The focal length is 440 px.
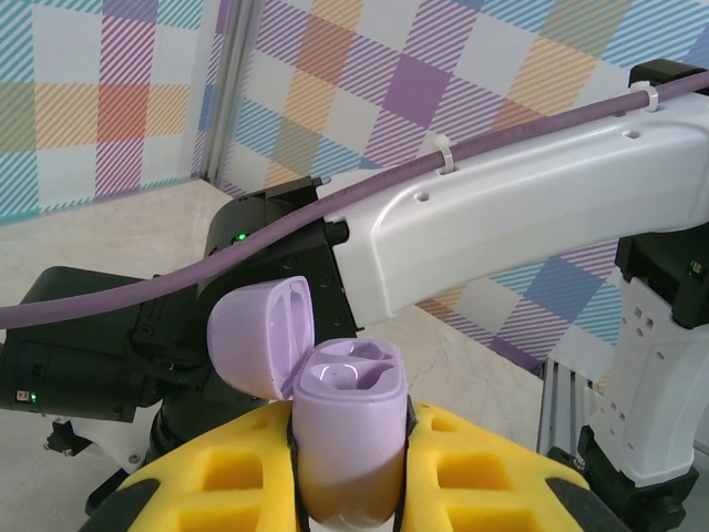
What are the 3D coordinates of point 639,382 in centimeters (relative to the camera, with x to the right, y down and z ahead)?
(21.0, 8.3, 31.1)

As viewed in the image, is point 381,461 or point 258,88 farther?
point 258,88

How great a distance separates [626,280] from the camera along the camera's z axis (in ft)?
0.96

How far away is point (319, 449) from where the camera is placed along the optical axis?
6.9 centimetres

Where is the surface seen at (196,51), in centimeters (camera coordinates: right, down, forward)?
(-25.6, -36.5, 73.0)

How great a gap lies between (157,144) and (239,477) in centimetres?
79.4

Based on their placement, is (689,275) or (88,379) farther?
(689,275)

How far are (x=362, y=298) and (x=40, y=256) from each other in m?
0.51

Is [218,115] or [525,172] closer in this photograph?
[525,172]

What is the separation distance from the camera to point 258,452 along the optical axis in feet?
0.22

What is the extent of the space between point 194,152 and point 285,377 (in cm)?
85.7

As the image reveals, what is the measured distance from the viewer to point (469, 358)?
2.154ft

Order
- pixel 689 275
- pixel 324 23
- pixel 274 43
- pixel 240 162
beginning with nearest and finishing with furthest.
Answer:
pixel 689 275, pixel 324 23, pixel 274 43, pixel 240 162

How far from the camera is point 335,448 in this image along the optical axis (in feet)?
0.22

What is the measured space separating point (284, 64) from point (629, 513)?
0.79 metres

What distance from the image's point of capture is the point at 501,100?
64.4 centimetres

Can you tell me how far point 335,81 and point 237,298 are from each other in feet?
2.42

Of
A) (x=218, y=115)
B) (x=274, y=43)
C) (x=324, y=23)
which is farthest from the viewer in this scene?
(x=218, y=115)

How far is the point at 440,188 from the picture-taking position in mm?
181

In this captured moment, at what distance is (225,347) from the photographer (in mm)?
81

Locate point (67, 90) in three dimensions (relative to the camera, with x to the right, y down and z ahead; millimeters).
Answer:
(-372, -234, 569)

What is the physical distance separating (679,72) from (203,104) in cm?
76.8

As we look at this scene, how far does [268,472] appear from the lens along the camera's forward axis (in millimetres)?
63
